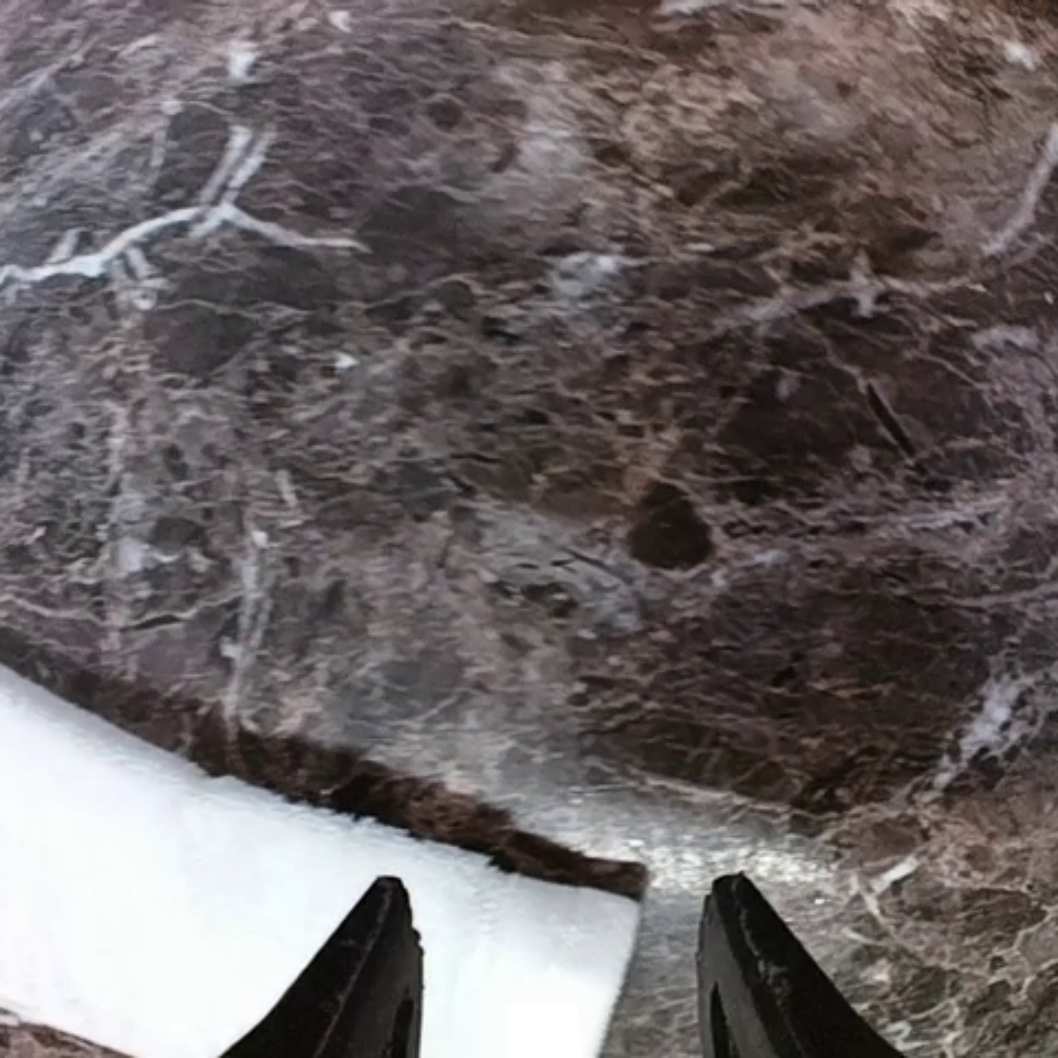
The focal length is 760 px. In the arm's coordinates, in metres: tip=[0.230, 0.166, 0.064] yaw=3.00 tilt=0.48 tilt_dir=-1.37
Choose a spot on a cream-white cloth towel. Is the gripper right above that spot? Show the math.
Cream-white cloth towel: at (128, 898)
Where the gripper would land: (609, 785)
Offset right in the picture ≈ -0.133 m
Offset up in the picture ≈ -0.048 m
Picture right, in the arm's axes = (cos(yaw), sin(yaw)) = (cos(3.00), sin(3.00)) = (-0.990, 0.141)
Picture up, in the arm's axes = (-sin(yaw), cos(yaw)) = (-0.141, -0.990)
Move = offset right · picture right + offset up · picture up = -0.133 · (-0.990, 0.141) + (-0.048) · (-0.141, -0.990) = (0.138, 0.029) m
Target = tip + move = (0.230, 0.166) + (0.138, 0.029) = (0.368, 0.195) m
Distance to move = √(0.138² + 0.029²) = 0.141 m
Lined up (within 0.02 m)? 0.141 ≥ 0.02, so no
